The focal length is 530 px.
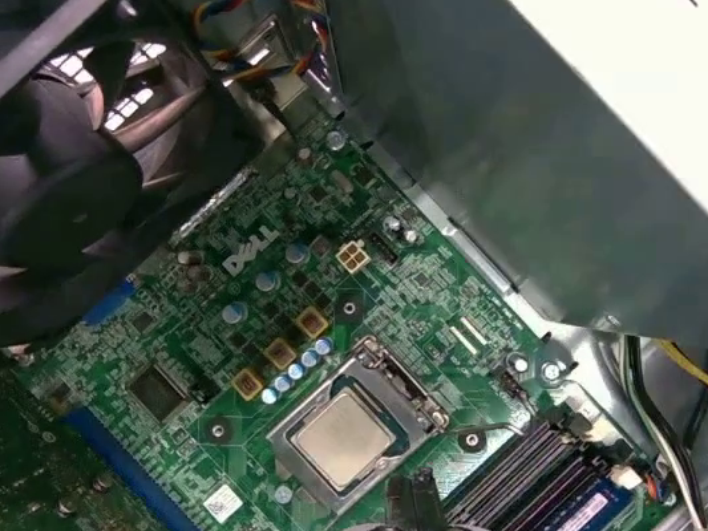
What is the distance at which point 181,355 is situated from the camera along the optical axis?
22.3 cm

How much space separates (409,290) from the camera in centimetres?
22.0

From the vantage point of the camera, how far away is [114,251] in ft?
0.556

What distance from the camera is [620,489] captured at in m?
0.190

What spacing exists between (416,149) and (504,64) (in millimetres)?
96

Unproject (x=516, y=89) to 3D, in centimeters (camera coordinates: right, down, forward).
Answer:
(3.1, -3.3, 9.9)

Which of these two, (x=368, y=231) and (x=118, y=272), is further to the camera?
(x=368, y=231)

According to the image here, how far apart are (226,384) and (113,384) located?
0.048 meters

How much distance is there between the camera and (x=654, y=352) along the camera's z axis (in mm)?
222

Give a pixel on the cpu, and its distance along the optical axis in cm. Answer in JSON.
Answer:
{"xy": [350, 438], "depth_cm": 21.2}

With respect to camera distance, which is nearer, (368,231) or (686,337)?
(686,337)

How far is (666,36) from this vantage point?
0.079 m

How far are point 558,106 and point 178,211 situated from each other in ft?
0.409

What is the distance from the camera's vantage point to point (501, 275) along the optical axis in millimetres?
221

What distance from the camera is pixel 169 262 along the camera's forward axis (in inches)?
8.84

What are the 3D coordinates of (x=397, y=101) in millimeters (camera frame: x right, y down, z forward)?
(14, -51, 166)

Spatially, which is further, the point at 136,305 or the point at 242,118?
the point at 136,305

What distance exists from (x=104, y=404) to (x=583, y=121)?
214 millimetres
